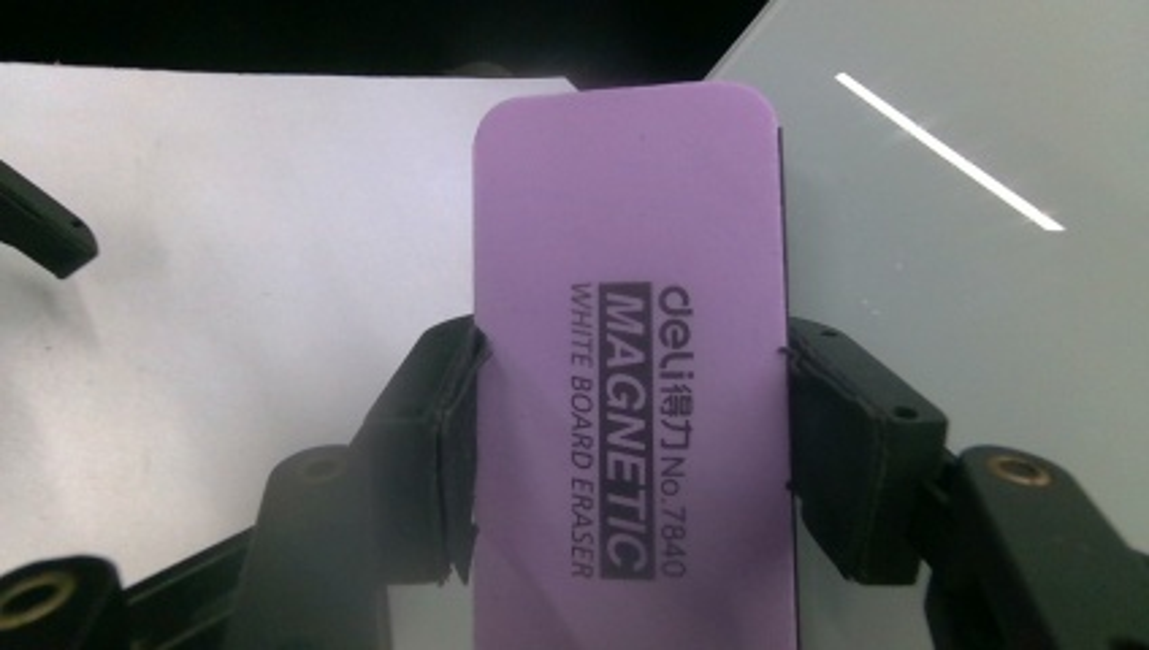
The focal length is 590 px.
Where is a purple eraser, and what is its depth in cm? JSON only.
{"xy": [635, 548], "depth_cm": 8.0}
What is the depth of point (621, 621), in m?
0.079
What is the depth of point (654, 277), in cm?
8.2
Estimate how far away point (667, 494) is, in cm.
8.0
